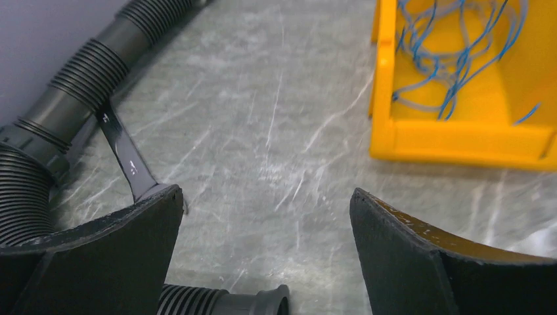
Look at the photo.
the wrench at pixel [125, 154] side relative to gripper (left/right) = left
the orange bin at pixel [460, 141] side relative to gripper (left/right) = right
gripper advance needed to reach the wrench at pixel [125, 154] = 9.0 centimetres
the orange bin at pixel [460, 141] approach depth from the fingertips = 4.5 centimetres
